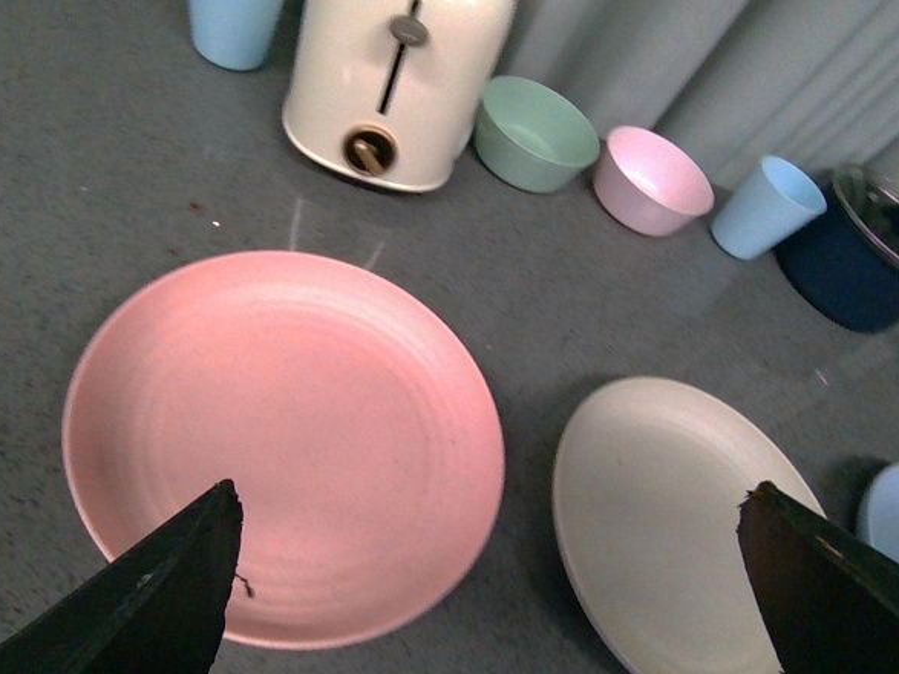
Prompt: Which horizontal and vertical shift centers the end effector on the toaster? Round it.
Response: Left by 3 cm; up by 4 cm.

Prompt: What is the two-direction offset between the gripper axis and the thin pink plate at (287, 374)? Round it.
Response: Left by 10 cm; down by 11 cm.

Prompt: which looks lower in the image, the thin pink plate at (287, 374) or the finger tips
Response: The finger tips.

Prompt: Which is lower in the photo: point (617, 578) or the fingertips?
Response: Point (617, 578).

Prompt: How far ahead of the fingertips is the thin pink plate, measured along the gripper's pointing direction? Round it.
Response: 24 cm.

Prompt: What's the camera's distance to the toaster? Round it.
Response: 39 cm.

